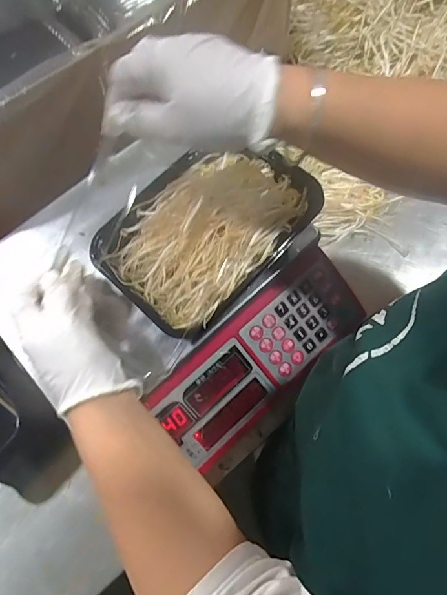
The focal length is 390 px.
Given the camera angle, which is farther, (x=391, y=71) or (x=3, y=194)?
(x=391, y=71)

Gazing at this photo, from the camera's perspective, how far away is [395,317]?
263mm

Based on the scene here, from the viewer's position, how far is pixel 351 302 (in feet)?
1.392

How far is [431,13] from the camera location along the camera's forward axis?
21.03 inches

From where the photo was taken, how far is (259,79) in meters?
0.217

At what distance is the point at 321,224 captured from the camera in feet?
1.647

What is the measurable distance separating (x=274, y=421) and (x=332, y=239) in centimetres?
23.7

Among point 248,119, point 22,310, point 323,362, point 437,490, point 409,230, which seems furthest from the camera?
point 409,230

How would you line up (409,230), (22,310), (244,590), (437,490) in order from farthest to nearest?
(409,230) > (22,310) > (244,590) > (437,490)

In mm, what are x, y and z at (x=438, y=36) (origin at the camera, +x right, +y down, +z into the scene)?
(288, -350, 524)

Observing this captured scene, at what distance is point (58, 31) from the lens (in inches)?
15.37

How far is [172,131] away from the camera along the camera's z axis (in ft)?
0.767

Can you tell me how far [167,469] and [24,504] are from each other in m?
0.247

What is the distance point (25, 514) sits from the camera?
41.5cm

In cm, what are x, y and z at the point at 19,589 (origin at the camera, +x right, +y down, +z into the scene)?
(-20.5, 29.3, 39.3)

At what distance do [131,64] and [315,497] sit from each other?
0.872 feet

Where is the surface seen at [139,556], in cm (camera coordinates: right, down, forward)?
(-5.5, 17.1, 25.8)

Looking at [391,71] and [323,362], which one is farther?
[391,71]

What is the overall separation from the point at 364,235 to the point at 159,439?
1.180ft

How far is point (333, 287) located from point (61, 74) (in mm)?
329

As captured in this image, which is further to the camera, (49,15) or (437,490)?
(49,15)

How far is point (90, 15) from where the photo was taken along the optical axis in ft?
1.300

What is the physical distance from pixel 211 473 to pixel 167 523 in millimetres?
165
